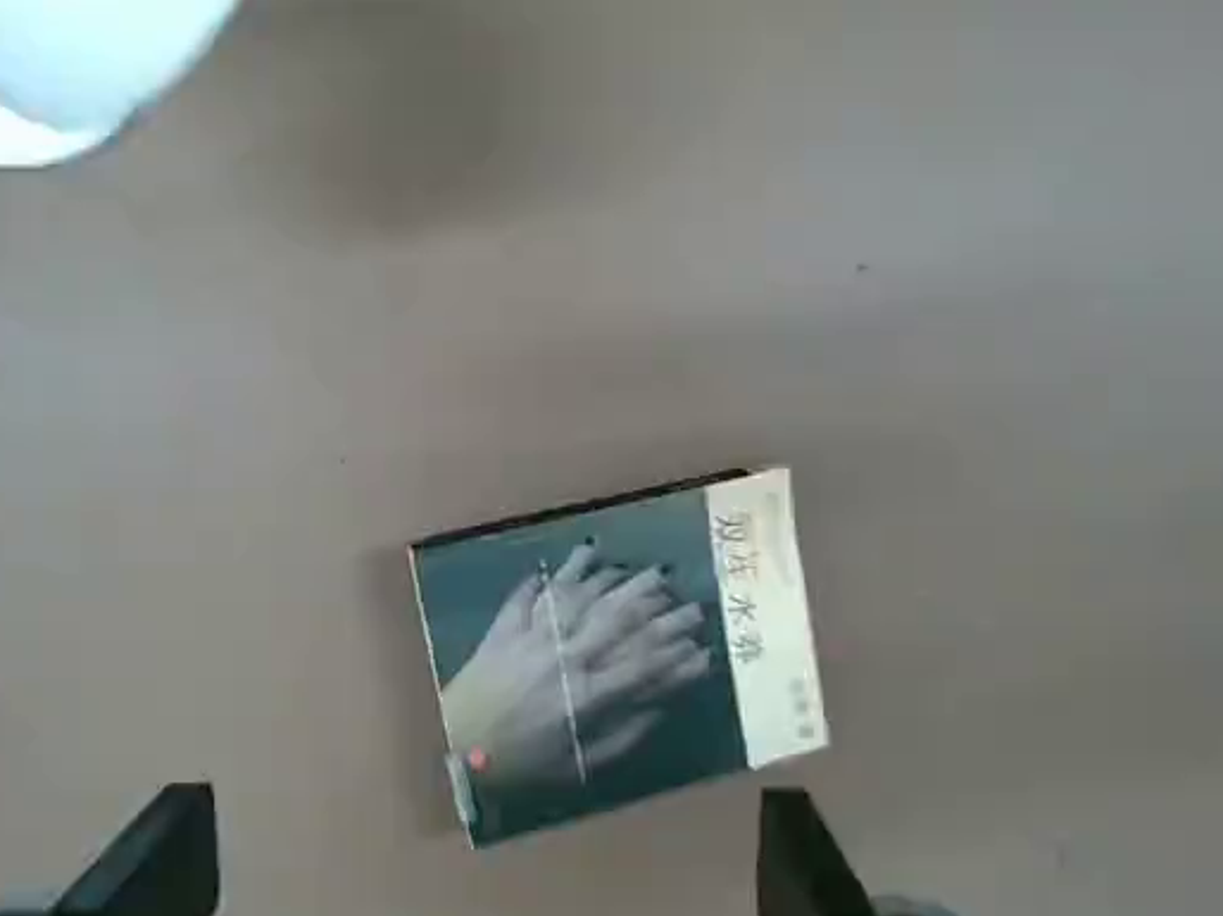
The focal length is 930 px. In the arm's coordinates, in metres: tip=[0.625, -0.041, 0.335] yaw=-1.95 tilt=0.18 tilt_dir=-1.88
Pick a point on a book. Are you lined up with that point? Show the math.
Book: at (617, 650)
Spot straight below the gripper: (423, 525)
Gap right in the picture: about 0.099 m
Gap up in the picture: about -0.066 m
Picture right, in the arm's axes = (cos(yaw), sin(yaw)) = (cos(-1.95), sin(-1.95)) = (-0.370, -0.929)
Picture up, in the arm's axes = (-sin(yaw), cos(yaw)) = (0.929, -0.370)
Move = gap right * picture right + gap up * picture up = 0.099 * (-0.370, -0.929) + (-0.066) * (0.929, -0.370) = (-0.098, -0.068) m
New position = tip + move = (0.625, -0.041) + (-0.098, -0.068) = (0.527, -0.109) m
Distance to move = sqrt((-0.098)^2 + (-0.068)^2) = 0.119 m
Lined up (within 0.02 m)? 0.119 >= 0.02, so no
